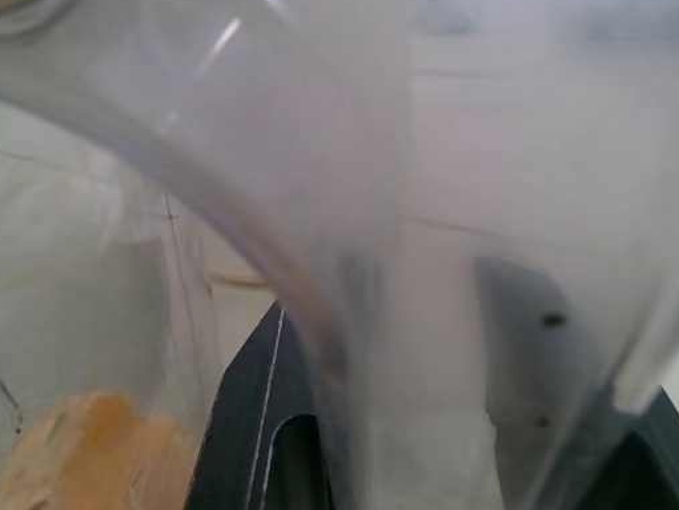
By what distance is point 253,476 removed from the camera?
57 mm

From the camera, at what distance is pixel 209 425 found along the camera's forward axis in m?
0.06

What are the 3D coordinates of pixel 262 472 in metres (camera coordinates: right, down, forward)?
(-0.008, 0.024, 0.058)

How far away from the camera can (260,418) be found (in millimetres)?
61

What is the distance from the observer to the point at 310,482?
66mm

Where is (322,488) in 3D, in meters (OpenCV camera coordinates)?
(-0.002, 0.030, 0.068)

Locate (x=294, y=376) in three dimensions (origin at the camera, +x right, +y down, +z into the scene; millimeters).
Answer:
(-6, 15, 68)

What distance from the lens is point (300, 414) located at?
2.50 inches

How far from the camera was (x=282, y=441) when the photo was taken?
62mm

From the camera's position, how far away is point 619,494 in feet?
0.21

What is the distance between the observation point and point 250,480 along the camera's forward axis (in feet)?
0.19

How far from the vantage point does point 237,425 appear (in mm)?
60
